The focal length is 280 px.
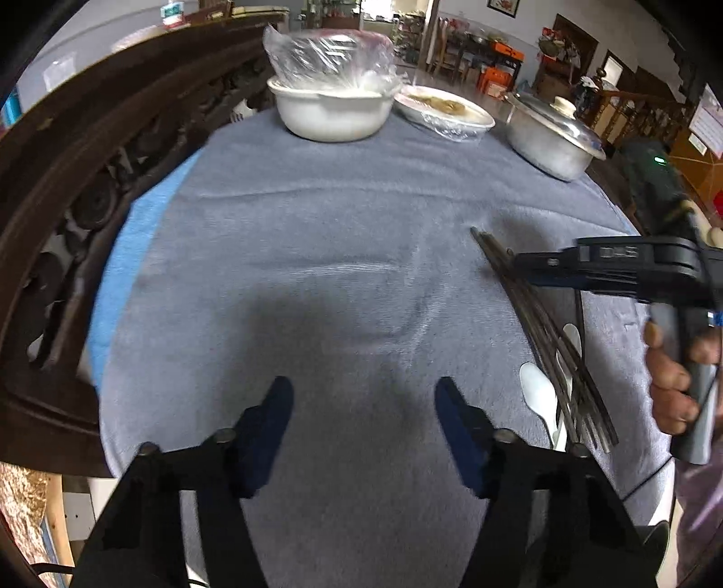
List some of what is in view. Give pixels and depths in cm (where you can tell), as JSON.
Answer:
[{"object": "grey tablecloth", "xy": [316, 253], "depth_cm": 22.5}, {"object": "lidded metal pot", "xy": [549, 136], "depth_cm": 30.5}, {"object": "dark carved wooden sideboard", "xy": [68, 190]}, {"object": "white spoon", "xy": [540, 398], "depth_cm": 18.0}, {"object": "covered dish", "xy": [445, 111]}, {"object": "plastic bag", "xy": [324, 62]}]

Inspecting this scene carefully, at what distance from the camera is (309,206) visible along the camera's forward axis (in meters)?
0.25

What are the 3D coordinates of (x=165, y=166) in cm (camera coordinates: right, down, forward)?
(-26.7, -19.7, 27.1)

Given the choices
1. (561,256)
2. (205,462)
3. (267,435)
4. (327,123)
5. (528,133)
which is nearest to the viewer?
(205,462)

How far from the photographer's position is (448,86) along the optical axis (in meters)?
2.52

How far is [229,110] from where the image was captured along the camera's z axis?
1.296 feet

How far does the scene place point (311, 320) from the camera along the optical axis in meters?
0.20

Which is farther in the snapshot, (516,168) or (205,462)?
(516,168)

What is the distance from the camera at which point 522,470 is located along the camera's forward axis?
0.06 m

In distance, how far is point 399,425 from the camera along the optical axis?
0.550 feet

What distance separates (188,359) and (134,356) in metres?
0.05

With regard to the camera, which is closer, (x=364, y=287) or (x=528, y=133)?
(x=364, y=287)

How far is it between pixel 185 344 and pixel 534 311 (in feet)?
0.96

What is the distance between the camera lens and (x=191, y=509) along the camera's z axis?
0.12 metres

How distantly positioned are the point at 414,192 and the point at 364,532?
31.0 centimetres

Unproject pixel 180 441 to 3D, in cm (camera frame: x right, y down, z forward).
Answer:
(-12.2, 8.8, 14.4)

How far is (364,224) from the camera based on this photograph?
0.25 meters

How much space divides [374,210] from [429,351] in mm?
146
